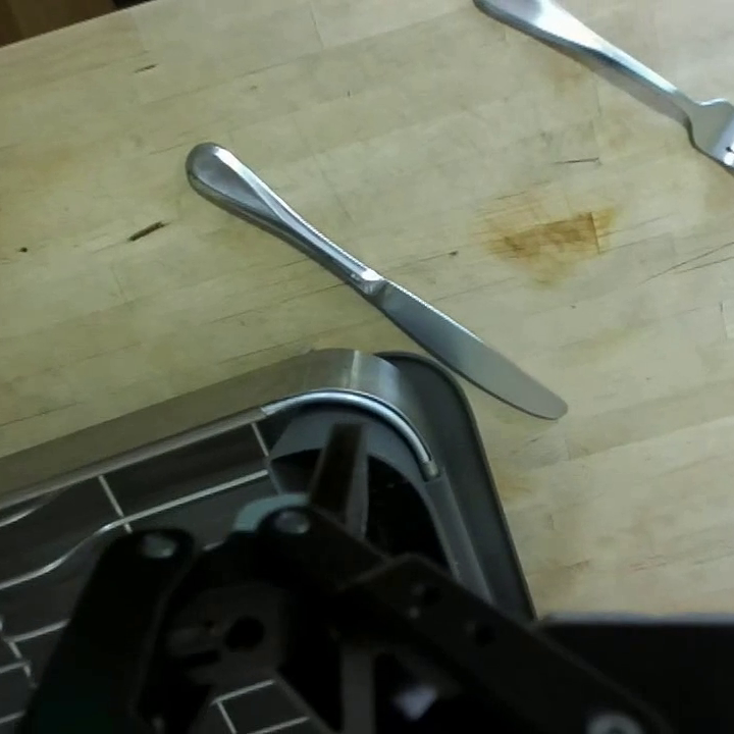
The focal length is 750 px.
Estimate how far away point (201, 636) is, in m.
0.109
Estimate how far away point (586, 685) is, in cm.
7.4
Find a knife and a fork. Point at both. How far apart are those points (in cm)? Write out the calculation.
Knife: at (225, 181), depth ≈ 38.9 cm
Fork: at (732, 139), depth ≈ 39.2 cm
Gap in the image plane ≈ 26.6 cm
Depth gap = 39.2 - 38.9 = 0.3 cm
Straight-line distance = √(gap in the image plane² + depth gap²) = √(26.6² + 0.3²) = 26.6 cm
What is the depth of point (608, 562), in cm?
46.7
